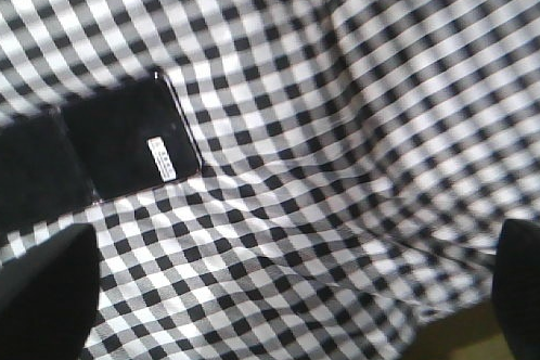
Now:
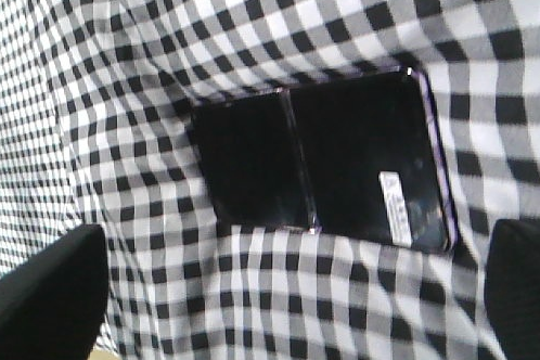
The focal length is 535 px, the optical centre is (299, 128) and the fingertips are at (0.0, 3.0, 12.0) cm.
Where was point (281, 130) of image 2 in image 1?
[54, 139]
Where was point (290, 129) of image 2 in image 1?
[63, 136]
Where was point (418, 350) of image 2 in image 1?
[193, 235]
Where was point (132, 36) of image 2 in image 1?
out of view
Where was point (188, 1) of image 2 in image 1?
out of view
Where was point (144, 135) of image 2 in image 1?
out of view
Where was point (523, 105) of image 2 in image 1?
[225, 79]
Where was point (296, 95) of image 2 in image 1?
[67, 111]
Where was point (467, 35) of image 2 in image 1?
[191, 49]
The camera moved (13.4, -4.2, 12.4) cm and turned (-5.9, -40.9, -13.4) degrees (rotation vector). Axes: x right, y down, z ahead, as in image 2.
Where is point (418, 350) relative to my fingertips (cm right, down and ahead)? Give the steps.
Same point in image 1: (193, 235)
Lens distortion: small
Corrected for the turn = (193, 235) rotated by (5.9, 40.9, 13.4) degrees = (580, 205)
Shift in x = 580 - 418 = 162 px
Pixels from centre = 580 - 299 = 281 px
Depth = (focal length · move right - pixels from centre · move ahead) / shift = (535 · 13.4 - 281 · 12.4) / 162 = (7169 - 3484.4) / 162 = 3684.6 / 162 = 22.7 cm
Right of the camera = (x - centre x) · depth / focal length = (418 - 299) · 22.7 / 535 = 5.0 cm
Down from the camera = (y - centre y) · depth / focal length = (350 - 128) · 22.7 / 535 = 9.4 cm
From the fingertips = (right, down, depth) - fingertips = (5.0, 9.4, 22.7) - (0.0, 3.0, 12.0) = (5.0, 6.4, 10.7) cm
Between the fingers? no
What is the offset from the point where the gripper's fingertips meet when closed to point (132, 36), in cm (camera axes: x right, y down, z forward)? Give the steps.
Same point in image 1: out of view, so can't triangulate
Depth by eye ≈ 33.4 cm
Right of the camera = (x - centre x) · depth / focal length = (132 - 299) · 33.4 / 535 = -10.4 cm
Down from the camera = (y - centre y) · depth / focal length = (36 - 128) · 33.4 / 535 = -5.7 cm
From the fingertips = (right, down, depth) - fingertips = (-10.4, -5.7, 33.4) - (0.0, 3.0, 12.0) = (-10.4, -8.7, 21.4) cm
Between the fingers? no
